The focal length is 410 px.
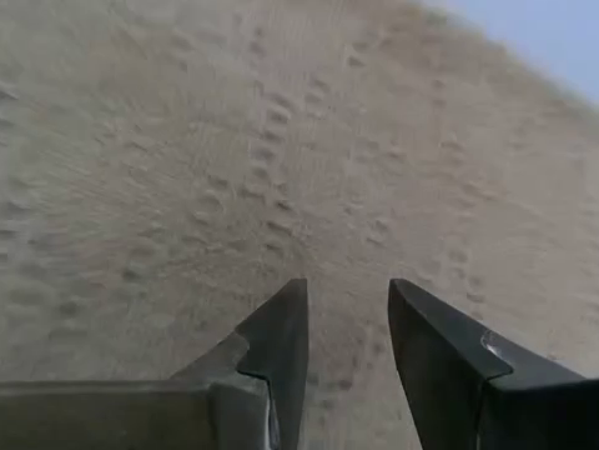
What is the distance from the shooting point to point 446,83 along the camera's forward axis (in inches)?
5.72

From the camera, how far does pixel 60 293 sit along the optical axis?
0.097 meters

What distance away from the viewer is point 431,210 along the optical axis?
13.7 cm

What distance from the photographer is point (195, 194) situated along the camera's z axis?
11.0cm

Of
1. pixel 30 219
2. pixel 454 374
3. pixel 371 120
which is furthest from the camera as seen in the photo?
pixel 371 120

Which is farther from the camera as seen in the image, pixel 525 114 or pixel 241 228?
pixel 525 114

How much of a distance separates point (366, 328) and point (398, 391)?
0.023 m

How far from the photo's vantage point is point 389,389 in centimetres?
12.4

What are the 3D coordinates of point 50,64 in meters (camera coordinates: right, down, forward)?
(-0.062, -0.040, 0.101)

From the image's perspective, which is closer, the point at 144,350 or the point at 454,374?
the point at 454,374

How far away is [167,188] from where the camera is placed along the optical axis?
0.108 metres

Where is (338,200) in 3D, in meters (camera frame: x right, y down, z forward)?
(0.012, -0.008, 0.125)

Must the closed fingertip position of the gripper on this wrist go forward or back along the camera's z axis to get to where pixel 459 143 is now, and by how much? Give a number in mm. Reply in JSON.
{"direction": "forward", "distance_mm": 36}

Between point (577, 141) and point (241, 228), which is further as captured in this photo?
point (577, 141)

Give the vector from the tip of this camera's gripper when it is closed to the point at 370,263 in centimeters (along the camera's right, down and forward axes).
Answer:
(0.9, -0.8, 1.8)

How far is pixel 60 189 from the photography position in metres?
0.097

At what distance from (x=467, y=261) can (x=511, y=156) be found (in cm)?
4.7

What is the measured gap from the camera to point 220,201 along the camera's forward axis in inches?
4.43

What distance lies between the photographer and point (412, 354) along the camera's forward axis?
3.37 inches

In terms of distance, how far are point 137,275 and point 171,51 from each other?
0.061 metres

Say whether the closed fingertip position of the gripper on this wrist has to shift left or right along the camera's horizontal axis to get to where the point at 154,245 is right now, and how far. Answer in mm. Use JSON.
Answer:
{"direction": "left", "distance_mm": 51}

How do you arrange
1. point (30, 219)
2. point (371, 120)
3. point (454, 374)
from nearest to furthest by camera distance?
point (454, 374) → point (30, 219) → point (371, 120)

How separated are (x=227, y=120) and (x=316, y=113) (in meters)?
0.028

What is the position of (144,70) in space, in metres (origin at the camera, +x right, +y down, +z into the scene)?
(-0.042, -0.041, 0.109)

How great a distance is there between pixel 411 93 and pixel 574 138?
82mm

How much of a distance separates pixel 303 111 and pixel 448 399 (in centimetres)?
8.9

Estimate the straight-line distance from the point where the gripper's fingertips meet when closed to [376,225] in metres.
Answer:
0.031
